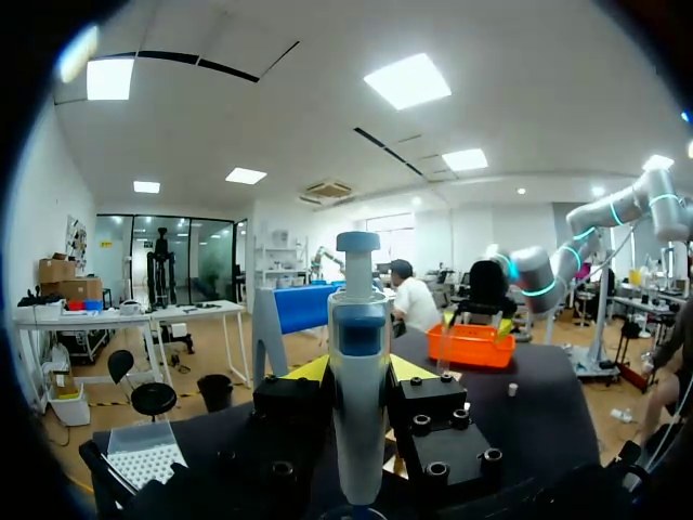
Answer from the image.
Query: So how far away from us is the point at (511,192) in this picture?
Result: around 3.655 meters
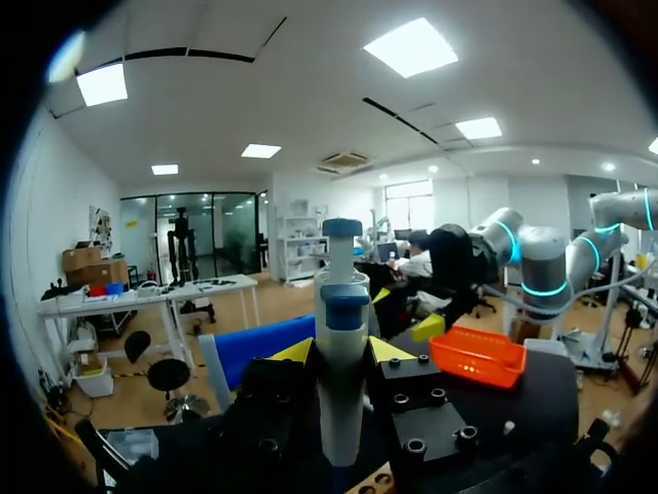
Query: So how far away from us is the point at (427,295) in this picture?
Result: around 1.805 meters
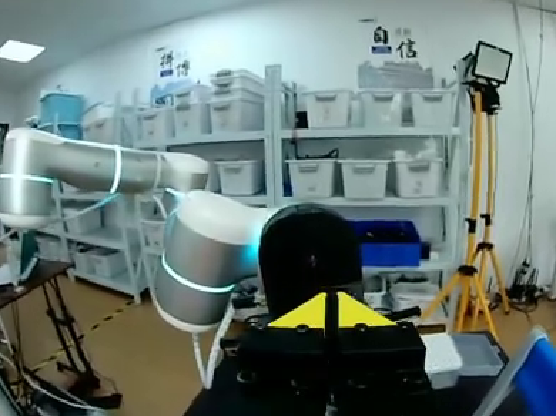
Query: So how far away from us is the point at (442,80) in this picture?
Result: around 1.917 meters
